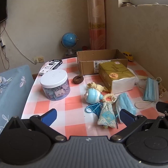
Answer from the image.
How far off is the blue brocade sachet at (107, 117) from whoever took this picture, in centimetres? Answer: Estimated at 22.4 centimetres.
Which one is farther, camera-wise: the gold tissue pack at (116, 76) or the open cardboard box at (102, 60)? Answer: The more distant is the open cardboard box.
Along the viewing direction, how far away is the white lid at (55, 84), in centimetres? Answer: Somewhere near 28.6 centimetres.
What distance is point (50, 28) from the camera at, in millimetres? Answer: Its depth is about 1122 millimetres.
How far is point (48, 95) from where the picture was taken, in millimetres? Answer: About 313 millimetres from the camera.
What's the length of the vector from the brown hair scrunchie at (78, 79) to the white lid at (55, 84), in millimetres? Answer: approx 131 millimetres
